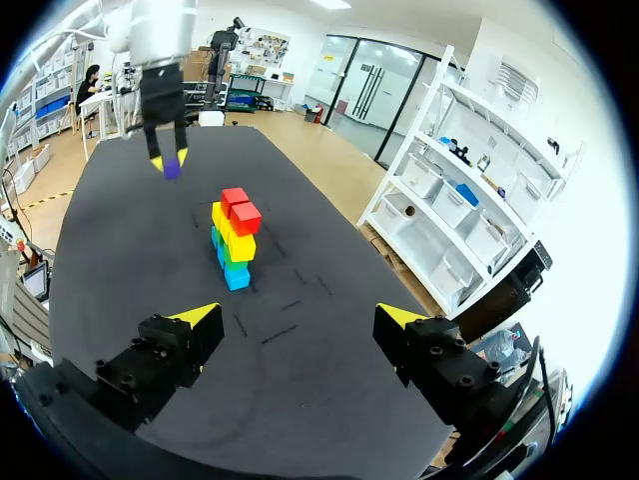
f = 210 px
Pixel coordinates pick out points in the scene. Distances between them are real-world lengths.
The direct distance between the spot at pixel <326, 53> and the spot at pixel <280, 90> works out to 131 cm.
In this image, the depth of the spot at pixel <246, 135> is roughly 73 cm.
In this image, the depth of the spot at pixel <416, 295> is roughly 144 cm.
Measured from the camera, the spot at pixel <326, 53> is 313 cm away.
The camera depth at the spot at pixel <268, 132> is 281 cm.
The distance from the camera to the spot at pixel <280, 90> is 372 cm.
